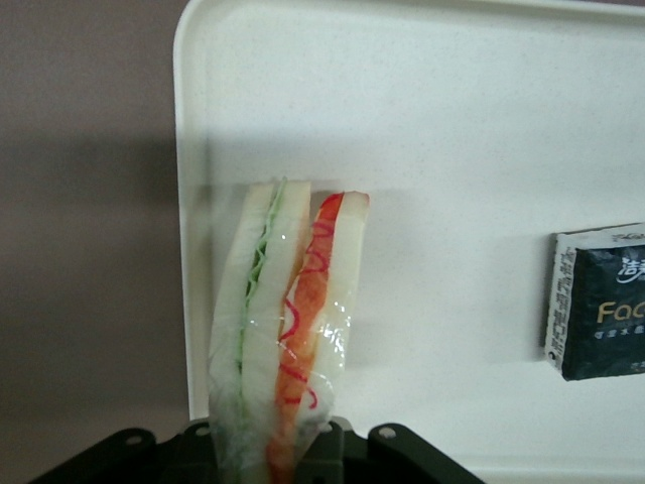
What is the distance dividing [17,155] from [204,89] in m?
0.094

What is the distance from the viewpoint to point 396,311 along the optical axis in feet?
0.691

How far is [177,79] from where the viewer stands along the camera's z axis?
172mm

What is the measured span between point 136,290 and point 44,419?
103 millimetres

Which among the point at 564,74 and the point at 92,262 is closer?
the point at 564,74

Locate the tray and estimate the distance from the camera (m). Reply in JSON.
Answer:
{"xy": [453, 121], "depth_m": 0.182}

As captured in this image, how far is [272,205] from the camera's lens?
0.466ft

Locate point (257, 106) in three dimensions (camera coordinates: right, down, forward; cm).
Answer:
(-3.1, -6.4, 17.7)

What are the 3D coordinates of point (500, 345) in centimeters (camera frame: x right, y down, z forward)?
(9.9, 5.6, 22.0)

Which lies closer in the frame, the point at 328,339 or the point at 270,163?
the point at 328,339

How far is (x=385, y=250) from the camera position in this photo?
20.0cm

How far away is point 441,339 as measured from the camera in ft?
0.713

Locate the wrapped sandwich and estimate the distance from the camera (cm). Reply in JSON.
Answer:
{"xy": [287, 322], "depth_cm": 11.7}

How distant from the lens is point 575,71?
0.177m

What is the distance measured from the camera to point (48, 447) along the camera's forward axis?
0.764ft

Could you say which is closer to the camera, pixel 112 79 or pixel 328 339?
pixel 328 339

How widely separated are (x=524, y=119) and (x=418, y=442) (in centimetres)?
15.3

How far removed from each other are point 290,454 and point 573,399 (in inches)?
8.17

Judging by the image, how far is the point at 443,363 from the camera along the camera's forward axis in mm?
222
